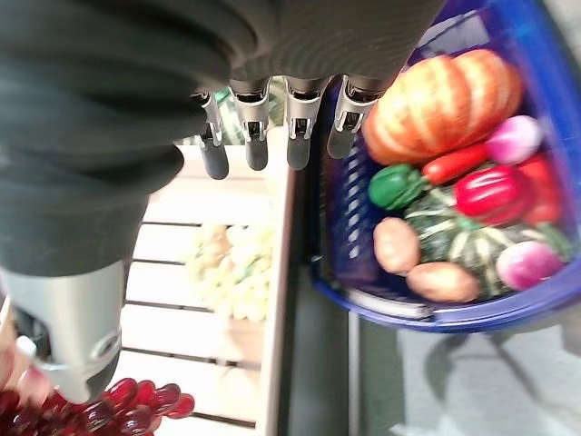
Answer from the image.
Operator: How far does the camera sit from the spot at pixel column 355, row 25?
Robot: 6.6 cm.
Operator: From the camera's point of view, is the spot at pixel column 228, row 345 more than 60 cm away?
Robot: No
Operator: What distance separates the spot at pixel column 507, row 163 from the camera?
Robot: 42.3 cm or so.
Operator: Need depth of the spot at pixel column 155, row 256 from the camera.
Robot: About 52.7 cm from the camera.
